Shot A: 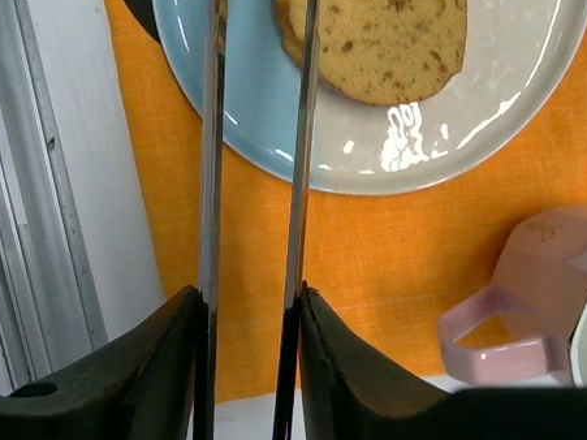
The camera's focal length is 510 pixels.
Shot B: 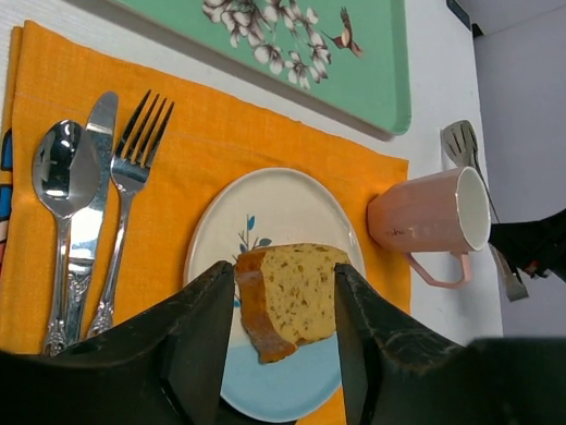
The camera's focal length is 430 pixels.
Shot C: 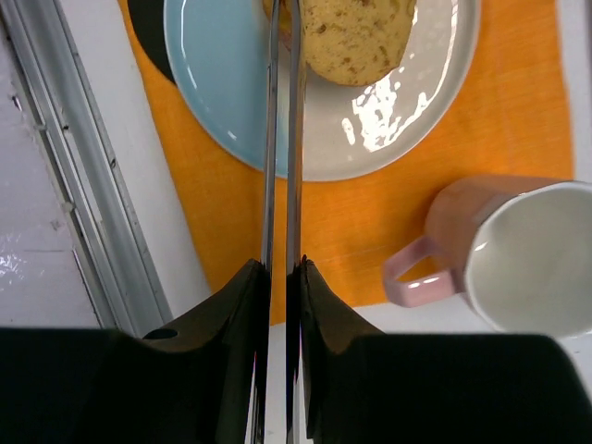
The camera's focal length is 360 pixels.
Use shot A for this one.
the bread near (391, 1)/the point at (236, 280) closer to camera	the bread near (391, 1)
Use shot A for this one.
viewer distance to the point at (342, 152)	26.1 centimetres
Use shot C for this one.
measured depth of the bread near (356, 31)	19.5 centimetres
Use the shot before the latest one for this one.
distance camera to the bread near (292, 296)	33.1 centimetres
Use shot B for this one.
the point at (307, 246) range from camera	35.0 centimetres
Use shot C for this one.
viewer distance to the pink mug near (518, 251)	22.1 centimetres
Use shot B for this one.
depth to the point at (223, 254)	32.0 centimetres
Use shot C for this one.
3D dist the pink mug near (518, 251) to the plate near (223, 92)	22.1 centimetres
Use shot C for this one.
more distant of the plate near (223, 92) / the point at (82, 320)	the point at (82, 320)
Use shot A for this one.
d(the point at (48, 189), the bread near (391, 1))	20.2 centimetres
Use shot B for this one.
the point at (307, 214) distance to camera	39.3 centimetres
